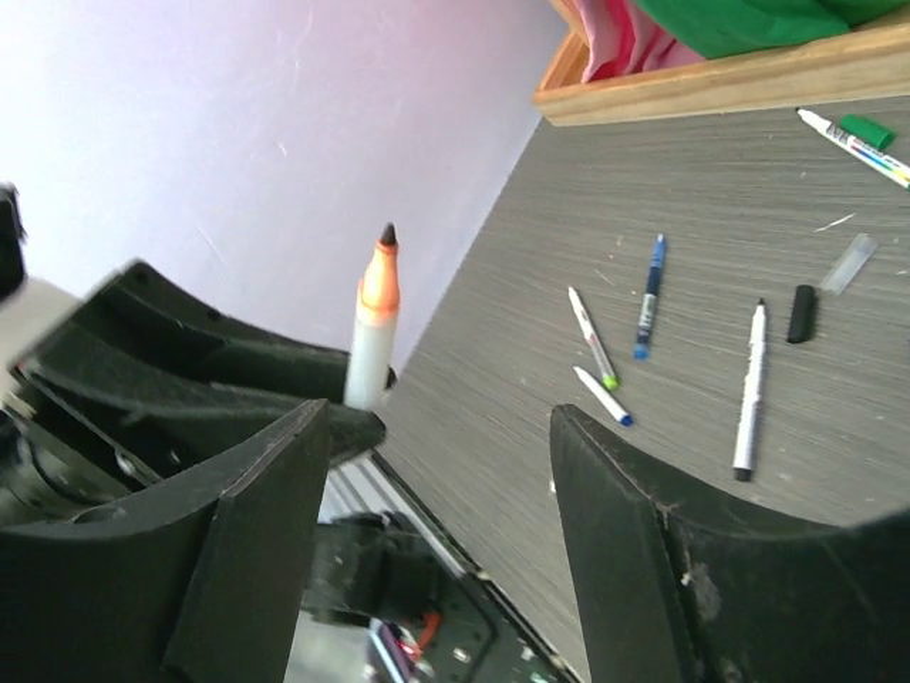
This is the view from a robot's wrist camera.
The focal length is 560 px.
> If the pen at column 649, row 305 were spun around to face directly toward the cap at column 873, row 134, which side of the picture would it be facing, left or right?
right
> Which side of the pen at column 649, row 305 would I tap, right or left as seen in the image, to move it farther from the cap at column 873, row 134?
right
